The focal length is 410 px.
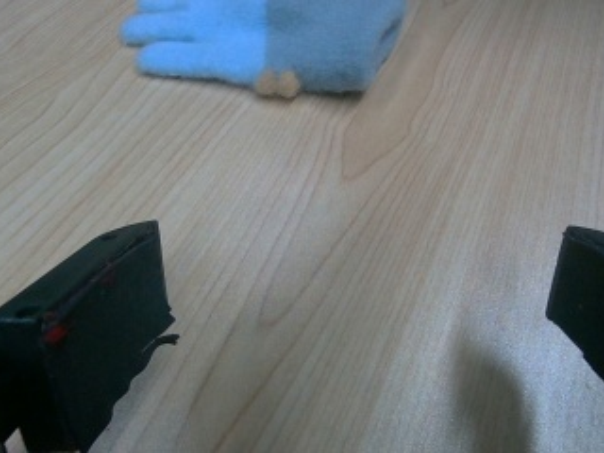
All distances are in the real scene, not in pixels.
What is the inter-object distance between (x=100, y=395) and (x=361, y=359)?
62mm

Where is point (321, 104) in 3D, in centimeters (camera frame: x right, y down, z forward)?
(0.8, -5.0, 16.7)

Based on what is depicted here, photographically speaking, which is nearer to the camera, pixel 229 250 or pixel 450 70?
pixel 229 250

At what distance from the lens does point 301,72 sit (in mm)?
163

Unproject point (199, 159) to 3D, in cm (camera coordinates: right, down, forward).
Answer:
(-3.8, -2.5, 15.3)

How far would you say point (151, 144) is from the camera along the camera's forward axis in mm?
158

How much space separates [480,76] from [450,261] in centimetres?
9.6

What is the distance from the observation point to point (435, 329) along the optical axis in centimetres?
11.1

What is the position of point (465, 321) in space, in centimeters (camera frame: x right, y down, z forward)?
(4.5, 2.7, 11.2)

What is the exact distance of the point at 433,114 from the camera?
16.1 cm

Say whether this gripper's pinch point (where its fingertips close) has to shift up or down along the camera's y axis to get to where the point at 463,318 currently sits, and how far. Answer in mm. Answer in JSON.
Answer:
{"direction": "down", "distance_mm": 18}

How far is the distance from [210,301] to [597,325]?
0.094m

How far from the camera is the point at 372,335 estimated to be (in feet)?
0.365

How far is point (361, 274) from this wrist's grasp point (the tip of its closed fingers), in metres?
0.012

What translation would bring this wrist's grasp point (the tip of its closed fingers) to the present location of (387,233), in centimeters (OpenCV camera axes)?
(1.3, -0.5, 1.7)

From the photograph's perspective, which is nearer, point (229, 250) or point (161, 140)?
point (229, 250)

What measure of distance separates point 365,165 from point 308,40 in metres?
0.060

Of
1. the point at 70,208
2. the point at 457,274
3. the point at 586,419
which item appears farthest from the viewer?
the point at 70,208

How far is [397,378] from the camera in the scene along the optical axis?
0.343ft

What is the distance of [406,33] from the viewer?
0.194 m

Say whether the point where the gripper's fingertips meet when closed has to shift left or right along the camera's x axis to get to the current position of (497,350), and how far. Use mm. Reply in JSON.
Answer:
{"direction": "right", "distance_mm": 38}

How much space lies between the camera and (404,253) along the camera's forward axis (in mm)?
125

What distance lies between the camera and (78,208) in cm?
14.2

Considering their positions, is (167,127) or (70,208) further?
(167,127)

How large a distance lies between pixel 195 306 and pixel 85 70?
134mm

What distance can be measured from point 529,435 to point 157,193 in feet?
0.428

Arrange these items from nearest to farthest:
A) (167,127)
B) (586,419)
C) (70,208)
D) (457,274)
(586,419) < (457,274) < (70,208) < (167,127)
